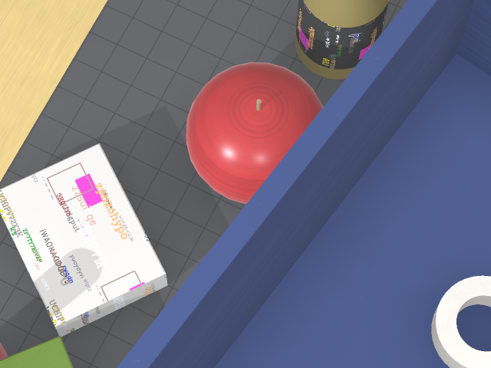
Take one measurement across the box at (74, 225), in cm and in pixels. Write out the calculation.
Real size: about 9.0 cm
Endpoints: (46, 168), (115, 310)
Size in pixels = sqrt((115 - 46)^2 + (310 - 168)^2) = 158 px
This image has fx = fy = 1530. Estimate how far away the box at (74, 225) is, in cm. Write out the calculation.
Depth = focal length * real size / size in pixels = 1530 * 9.0 / 158 = 87.2 cm
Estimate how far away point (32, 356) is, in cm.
82.3
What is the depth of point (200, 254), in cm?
88.1
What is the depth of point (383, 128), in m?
0.852
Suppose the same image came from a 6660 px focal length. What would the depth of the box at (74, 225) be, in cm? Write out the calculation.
Depth = focal length * real size / size in pixels = 6660 * 9.0 / 158 = 379.4 cm
